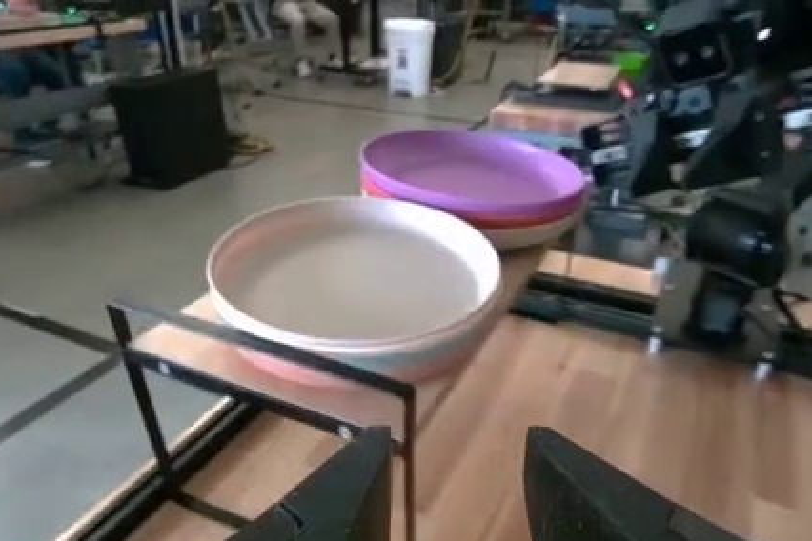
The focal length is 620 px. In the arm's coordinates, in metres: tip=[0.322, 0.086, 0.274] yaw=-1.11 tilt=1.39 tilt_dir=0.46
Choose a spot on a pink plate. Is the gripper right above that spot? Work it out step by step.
Pink plate: at (275, 362)
Where the gripper would land: below the picture
Offset right in the picture ≈ -0.085 m
Offset up in the picture ≈ 0.207 m
Picture right, in the arm's axes = (cos(yaw), sin(yaw)) = (cos(-1.11), sin(-1.11)) = (0.445, -0.896)
Picture up, in the arm's axes = (-sin(yaw), cos(yaw)) = (0.896, 0.445)
Move = offset right × picture right + offset up × picture up = -0.085 × (0.445, -0.896) + 0.207 × (0.896, 0.445) = (0.148, 0.168) m
Goal = tip + move = (0.322, 0.086) + (0.148, 0.168) = (0.470, 0.254) m
Length of the move = √(0.148² + 0.168²) = 0.224 m
Lined up (within 0.02 m)? 0.224 ≥ 0.02, so no
